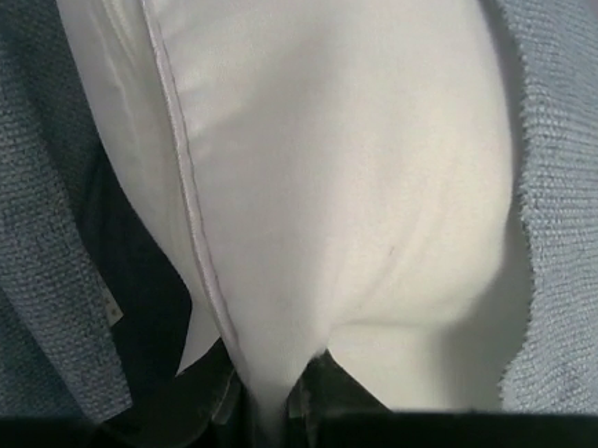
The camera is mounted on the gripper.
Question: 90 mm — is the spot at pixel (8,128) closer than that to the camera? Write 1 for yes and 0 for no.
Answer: 0

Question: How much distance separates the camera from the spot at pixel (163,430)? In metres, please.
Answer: Close to 0.069 m.

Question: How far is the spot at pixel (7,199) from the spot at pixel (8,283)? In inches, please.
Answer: ~1.0 in

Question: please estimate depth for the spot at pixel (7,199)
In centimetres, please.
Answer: I'd estimate 15.2 cm.

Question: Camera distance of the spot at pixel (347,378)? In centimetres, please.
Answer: It's 9.4 cm away.

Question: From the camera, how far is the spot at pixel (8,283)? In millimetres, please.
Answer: Its depth is about 150 mm.

